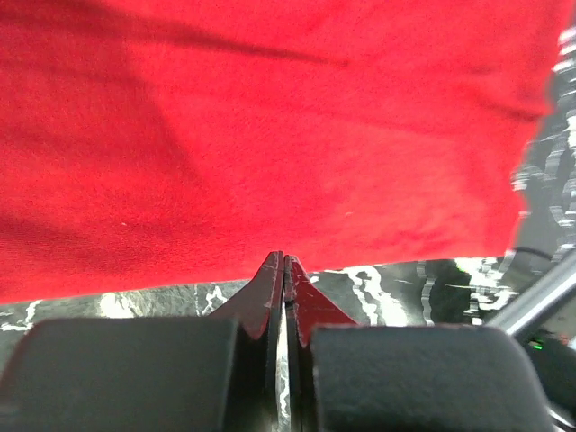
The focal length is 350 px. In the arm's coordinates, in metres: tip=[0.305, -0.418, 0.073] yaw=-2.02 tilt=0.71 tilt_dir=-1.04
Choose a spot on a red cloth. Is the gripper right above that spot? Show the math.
Red cloth: at (184, 139)
Where the gripper would land: (246, 230)
Offset right in the picture ≈ -0.030 m
Offset up in the picture ≈ 0.050 m
Picture right, in the arm's axes = (cos(yaw), sin(yaw)) = (cos(-2.02), sin(-2.02)) = (-0.434, -0.901)
Picture up, in the arm's axes = (-sin(yaw), cos(yaw)) = (0.901, -0.434)
Move = offset right × picture right + offset up × picture up = -0.030 × (-0.434, -0.901) + 0.050 × (0.901, -0.434) = (0.058, 0.005) m
New position = tip + move = (0.305, -0.418) + (0.058, 0.005) = (0.363, -0.413) m
Length of the move = √(0.058² + 0.005²) = 0.058 m
Lined up (within 0.02 m)? 0.058 ≥ 0.02, so no
